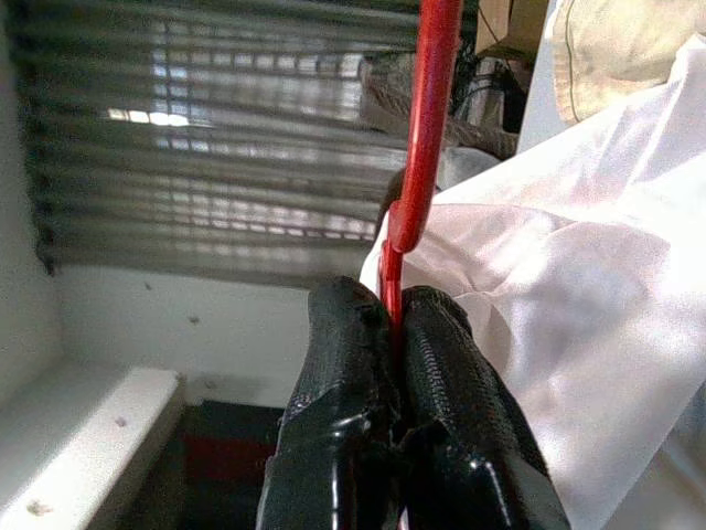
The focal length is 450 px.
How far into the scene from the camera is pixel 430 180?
6.6cm

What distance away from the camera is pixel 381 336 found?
7.4 centimetres

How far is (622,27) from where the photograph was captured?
25.6 cm

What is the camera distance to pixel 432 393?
0.207 ft

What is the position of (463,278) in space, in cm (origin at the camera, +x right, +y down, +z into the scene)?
(3.5, 0.6, 13.9)

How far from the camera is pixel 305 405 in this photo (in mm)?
64

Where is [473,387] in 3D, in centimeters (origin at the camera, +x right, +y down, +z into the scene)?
(1.7, 1.8, 6.3)

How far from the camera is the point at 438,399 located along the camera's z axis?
6.2 cm

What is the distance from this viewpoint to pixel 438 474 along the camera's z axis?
0.059 meters

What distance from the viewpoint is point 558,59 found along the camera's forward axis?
1.057 feet

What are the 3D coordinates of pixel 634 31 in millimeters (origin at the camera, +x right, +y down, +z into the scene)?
(156, -127, 247)

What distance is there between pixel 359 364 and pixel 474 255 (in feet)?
0.299

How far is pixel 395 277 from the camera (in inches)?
3.30

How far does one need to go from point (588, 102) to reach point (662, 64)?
0.268 feet

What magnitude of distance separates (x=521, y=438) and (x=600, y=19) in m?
0.305

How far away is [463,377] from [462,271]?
0.266ft
